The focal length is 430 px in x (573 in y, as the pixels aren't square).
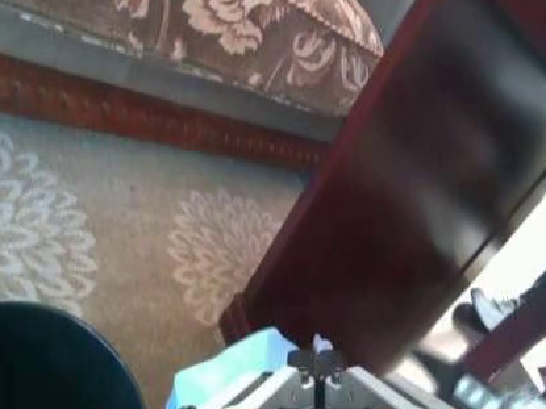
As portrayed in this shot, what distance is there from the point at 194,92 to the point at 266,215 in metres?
0.362

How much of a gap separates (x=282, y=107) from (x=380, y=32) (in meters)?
0.344

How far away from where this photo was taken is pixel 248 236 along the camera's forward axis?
3.677 feet

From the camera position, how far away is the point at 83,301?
75.2 centimetres

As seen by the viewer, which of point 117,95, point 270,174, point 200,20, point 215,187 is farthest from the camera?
point 270,174

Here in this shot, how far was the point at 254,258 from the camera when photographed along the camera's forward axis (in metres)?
1.080

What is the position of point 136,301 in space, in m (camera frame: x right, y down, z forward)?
(-0.255, 0.137, 0.812)

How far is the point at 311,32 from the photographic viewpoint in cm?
95.9

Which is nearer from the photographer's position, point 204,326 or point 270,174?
point 204,326

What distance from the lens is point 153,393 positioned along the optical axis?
2.377 ft

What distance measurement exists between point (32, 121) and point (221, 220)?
44.1cm

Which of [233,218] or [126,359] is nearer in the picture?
[126,359]

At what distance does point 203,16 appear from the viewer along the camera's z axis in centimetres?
78.7

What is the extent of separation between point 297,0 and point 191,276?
19.48 inches

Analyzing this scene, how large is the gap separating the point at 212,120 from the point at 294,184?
440 mm

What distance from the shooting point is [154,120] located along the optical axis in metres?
0.946

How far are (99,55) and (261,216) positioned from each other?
532 millimetres

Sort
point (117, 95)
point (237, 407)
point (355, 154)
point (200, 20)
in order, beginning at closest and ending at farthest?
point (237, 407)
point (355, 154)
point (200, 20)
point (117, 95)

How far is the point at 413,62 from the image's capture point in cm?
64.8

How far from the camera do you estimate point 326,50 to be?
100.7 cm

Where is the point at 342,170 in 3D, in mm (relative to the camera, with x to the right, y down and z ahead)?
(119, -44, 720)

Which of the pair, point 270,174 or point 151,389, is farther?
point 270,174

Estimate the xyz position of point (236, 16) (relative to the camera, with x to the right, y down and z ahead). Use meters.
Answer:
(-0.069, -0.269, 0.827)
